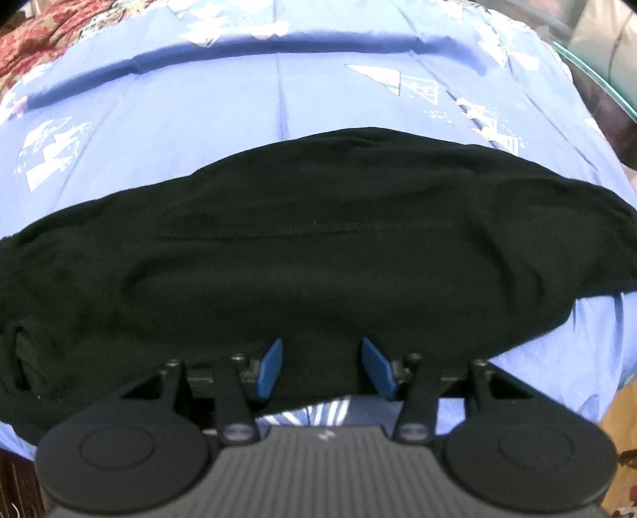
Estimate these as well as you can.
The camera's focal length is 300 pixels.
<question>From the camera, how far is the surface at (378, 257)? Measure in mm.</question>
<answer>177</answer>
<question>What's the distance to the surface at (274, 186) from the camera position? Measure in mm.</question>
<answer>202</answer>
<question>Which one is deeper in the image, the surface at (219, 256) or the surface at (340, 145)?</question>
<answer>surface at (340, 145)</answer>
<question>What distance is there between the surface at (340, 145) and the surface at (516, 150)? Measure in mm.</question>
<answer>253</answer>
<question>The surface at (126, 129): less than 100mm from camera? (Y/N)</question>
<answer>N.</answer>
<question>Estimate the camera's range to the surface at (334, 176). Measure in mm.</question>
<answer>210</answer>
